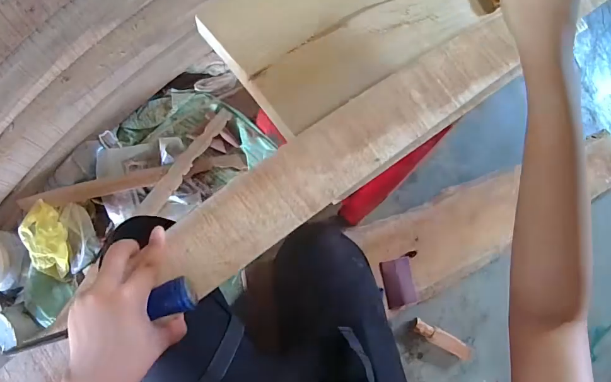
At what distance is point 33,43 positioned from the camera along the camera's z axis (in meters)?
0.479

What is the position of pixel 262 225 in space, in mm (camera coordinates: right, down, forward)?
(-39, 31, 349)

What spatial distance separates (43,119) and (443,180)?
879mm

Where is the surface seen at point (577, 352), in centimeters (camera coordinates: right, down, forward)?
(22.9, 11.8, 24.0)

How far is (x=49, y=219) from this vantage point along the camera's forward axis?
25.07 inches

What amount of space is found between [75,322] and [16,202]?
619 mm

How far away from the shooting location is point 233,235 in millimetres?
343

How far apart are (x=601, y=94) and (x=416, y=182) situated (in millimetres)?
959

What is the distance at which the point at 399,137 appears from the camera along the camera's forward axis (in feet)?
1.258

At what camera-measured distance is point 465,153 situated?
0.923 metres

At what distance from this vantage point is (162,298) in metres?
0.287

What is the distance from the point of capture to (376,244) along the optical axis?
2.755 ft

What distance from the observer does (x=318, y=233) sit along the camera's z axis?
27.08 inches

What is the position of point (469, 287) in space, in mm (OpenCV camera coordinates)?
(410, 223, 878)

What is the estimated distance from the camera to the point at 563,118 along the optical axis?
24.3 cm
